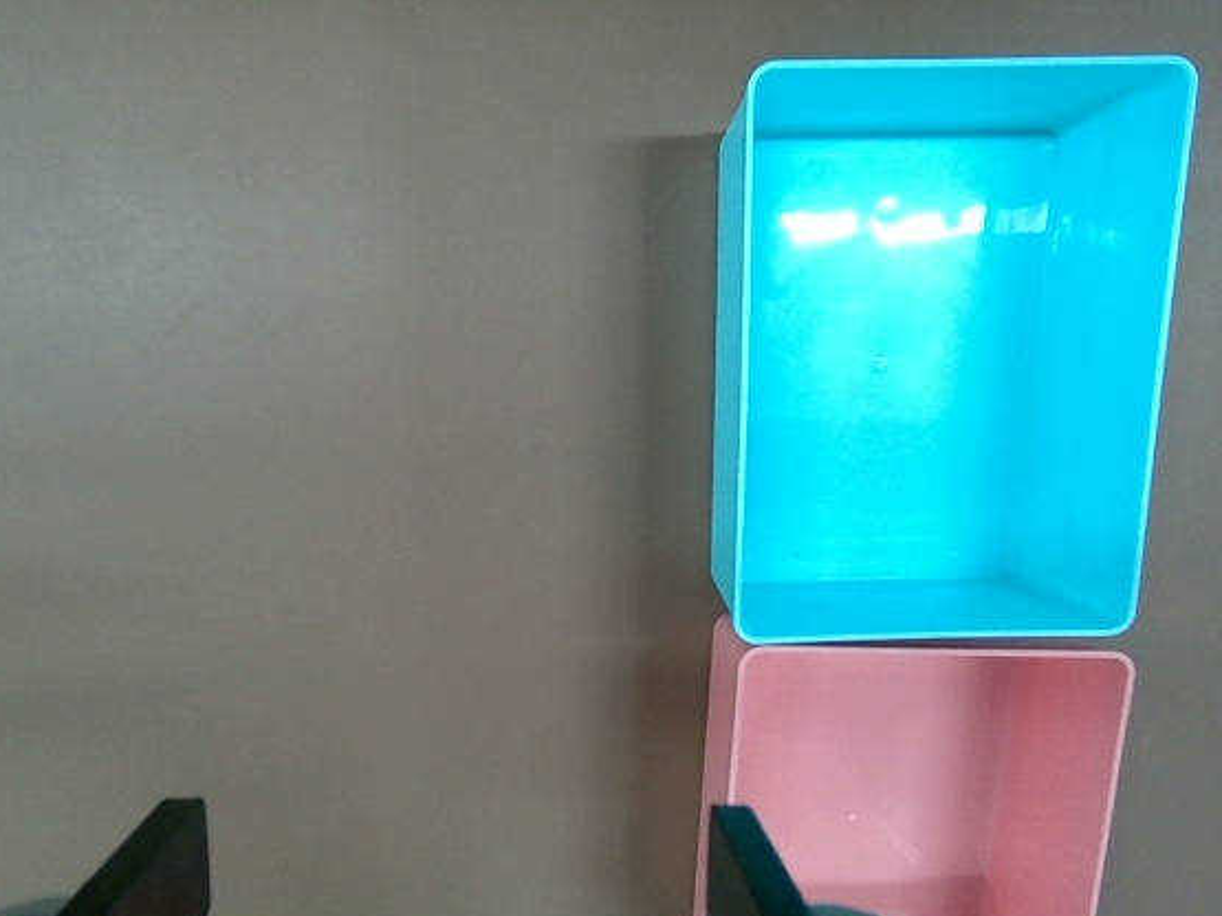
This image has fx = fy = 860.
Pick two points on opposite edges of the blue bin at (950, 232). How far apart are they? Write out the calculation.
Physical span ≈ 32.0 cm
Opposite edges: (946, 637), (958, 60)
Span in pixels = sqrt((958 - 946)^2 + (637 - 60)^2) = 577 px
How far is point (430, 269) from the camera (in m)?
0.555
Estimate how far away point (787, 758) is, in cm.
61.3
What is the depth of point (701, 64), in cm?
53.5
